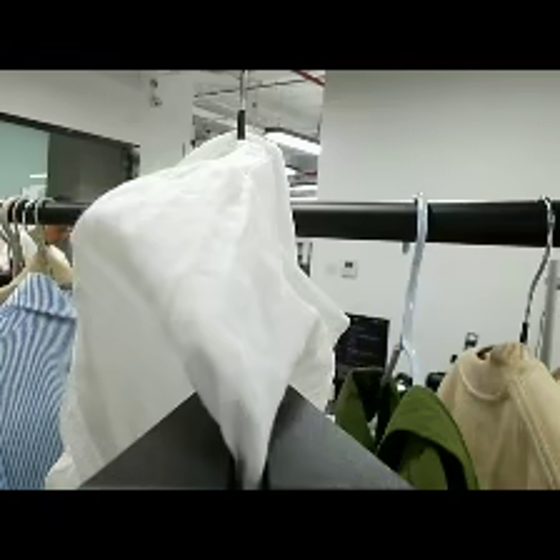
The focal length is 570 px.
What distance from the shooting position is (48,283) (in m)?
0.445
